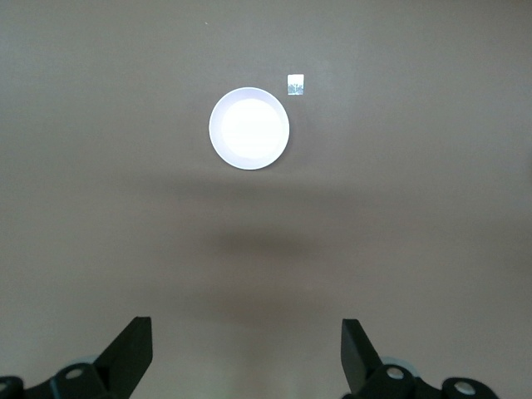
what's the in-plane offset to the white bowl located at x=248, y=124 from the tool tip's line

Left by 23 millimeters; up by 156 millimeters.

After a 500 millimeters push forward along its pointing axis, is the end effector still shy of the white bowl? Write 1 for yes and 0 for no.

0

